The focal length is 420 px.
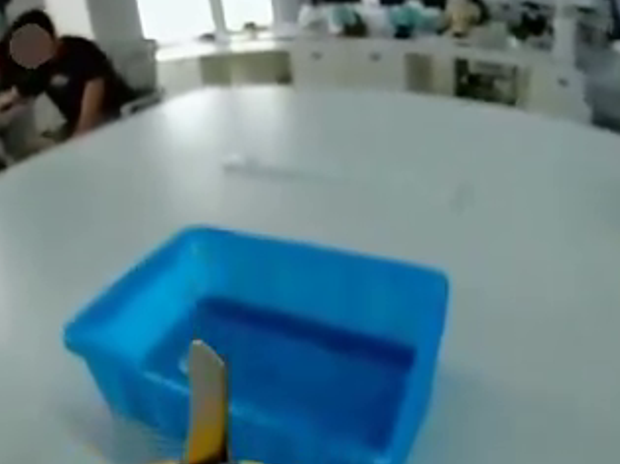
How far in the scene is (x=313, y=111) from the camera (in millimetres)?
784

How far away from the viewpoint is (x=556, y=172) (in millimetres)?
513

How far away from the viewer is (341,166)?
51.4cm

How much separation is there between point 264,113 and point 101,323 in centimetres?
65.0

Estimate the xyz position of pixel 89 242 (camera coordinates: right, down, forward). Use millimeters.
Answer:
(-212, 9, 365)

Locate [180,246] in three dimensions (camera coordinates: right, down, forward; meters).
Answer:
(-0.083, 0.009, 0.260)

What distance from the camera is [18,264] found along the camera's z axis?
0.33 m

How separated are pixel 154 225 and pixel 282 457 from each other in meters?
0.29

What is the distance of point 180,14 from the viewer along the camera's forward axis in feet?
12.91

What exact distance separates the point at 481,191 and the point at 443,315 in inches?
11.89

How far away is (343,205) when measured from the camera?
0.42m

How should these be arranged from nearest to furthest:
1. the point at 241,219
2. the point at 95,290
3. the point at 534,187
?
the point at 95,290 → the point at 241,219 → the point at 534,187

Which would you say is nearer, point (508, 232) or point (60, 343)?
point (60, 343)

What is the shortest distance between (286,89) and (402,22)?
3.68 metres

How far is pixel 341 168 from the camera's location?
1.670ft

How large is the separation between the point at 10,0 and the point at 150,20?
2693 millimetres

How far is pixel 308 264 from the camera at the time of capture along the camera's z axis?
0.24 m

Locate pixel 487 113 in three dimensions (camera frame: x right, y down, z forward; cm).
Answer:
(37.7, -24.3, 79.3)

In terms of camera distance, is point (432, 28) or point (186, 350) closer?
point (186, 350)

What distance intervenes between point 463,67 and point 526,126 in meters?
3.29

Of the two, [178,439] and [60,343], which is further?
[60,343]

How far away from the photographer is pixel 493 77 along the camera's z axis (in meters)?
3.48

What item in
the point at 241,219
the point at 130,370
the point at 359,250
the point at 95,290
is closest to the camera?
the point at 130,370
